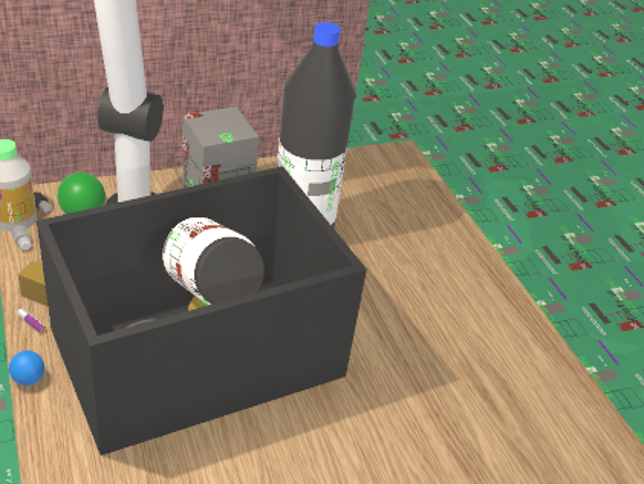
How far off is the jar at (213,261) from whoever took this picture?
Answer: 35.3 inches
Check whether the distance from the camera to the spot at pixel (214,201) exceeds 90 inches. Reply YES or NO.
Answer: NO
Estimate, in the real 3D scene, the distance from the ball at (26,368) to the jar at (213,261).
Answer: 9.7 inches
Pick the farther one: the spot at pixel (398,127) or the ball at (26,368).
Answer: the spot at pixel (398,127)
